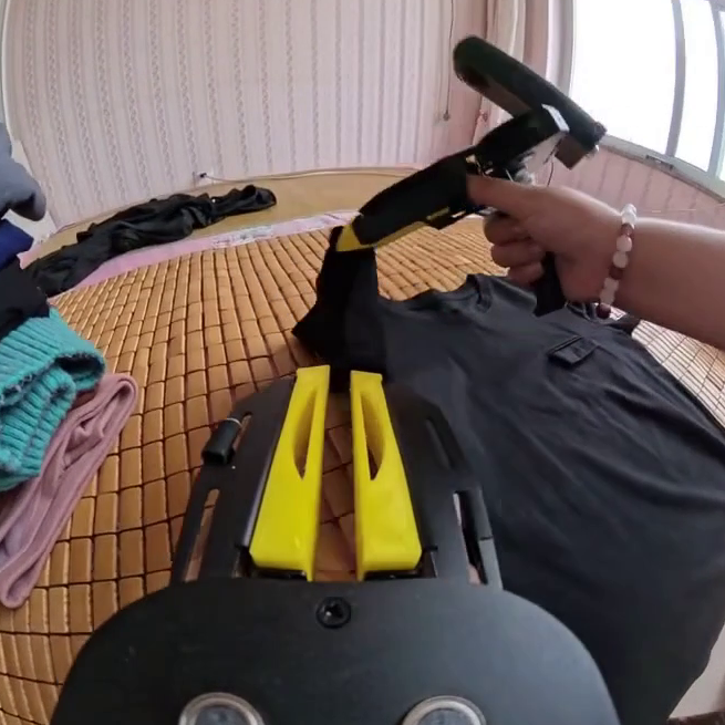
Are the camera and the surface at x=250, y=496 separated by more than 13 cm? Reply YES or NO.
NO
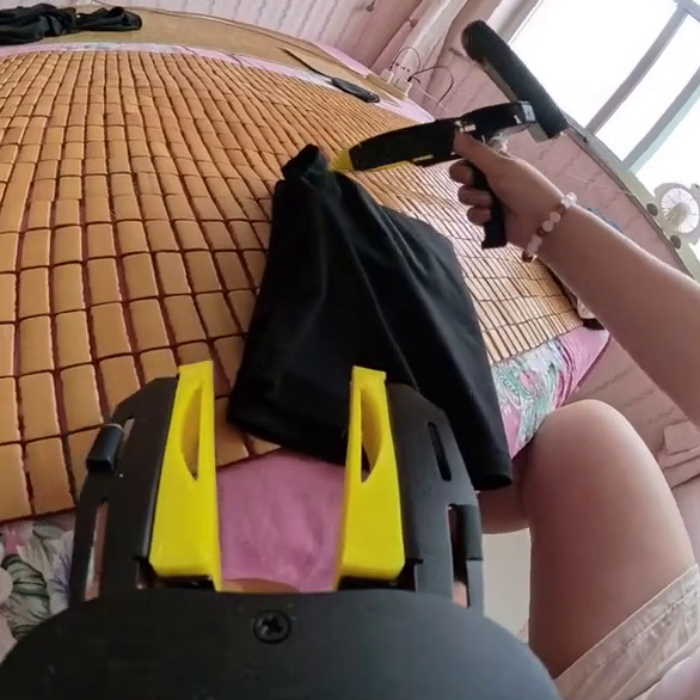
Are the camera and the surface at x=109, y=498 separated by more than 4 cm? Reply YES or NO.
YES
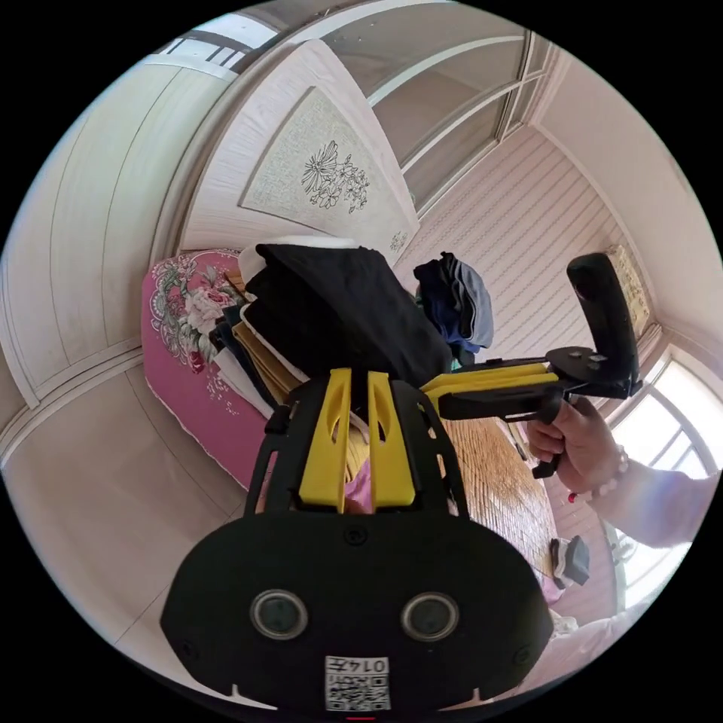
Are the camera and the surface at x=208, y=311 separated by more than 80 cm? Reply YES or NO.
NO
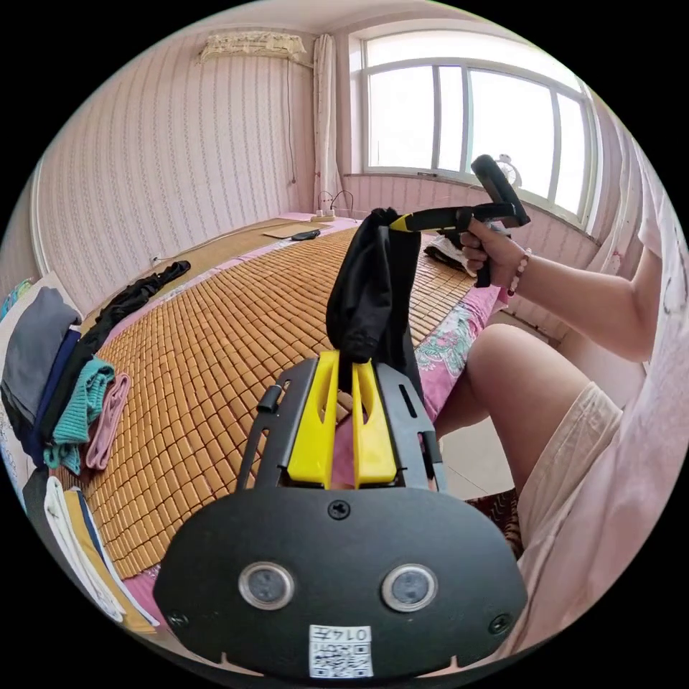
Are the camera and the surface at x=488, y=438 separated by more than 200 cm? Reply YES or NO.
NO
